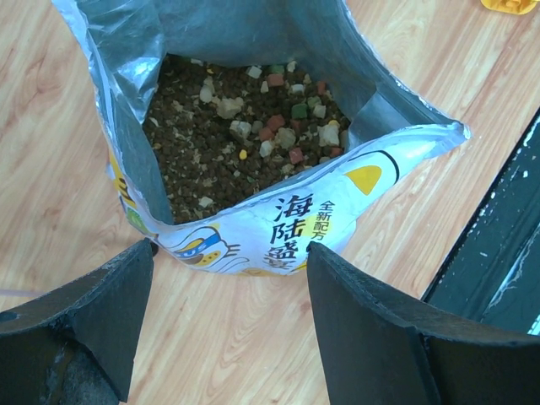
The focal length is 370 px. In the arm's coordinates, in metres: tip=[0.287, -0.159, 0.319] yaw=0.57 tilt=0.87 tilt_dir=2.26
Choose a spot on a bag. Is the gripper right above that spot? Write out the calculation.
Bag: pixel (237, 33)
Spot straight below the gripper: (261, 214)
Gap right in the picture ≈ -0.014 m
Gap up in the picture ≈ 0.145 m
Picture right, in the arm's axes = (cos(yaw), sin(yaw)) = (cos(0.57), sin(0.57)) = (0.842, 0.540)
Picture up, in the arm's axes = (-sin(yaw), cos(yaw)) = (-0.540, 0.842)
Move = gap right × picture right + gap up × picture up = -0.014 × (0.842, 0.540) + 0.145 × (-0.540, 0.842) = (-0.090, 0.115) m
Goal = tip + move = (0.287, -0.159) + (-0.090, 0.115) = (0.197, -0.044) m
Length of the move = √((-0.090)² + 0.115²) = 0.146 m
Lined up (within 0.02 m)? 0.146 ≥ 0.02, so no
